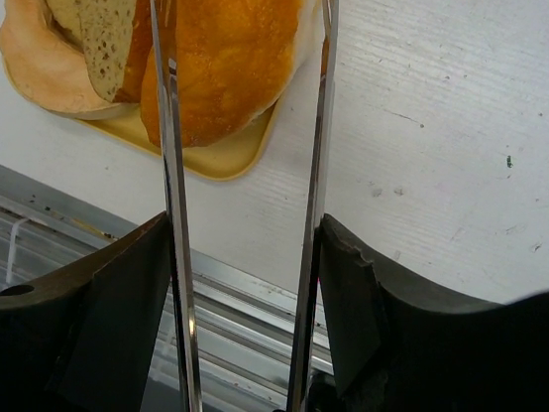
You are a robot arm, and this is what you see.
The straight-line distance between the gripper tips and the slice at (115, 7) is six inches.
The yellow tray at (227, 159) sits six inches from the gripper's fingertips.
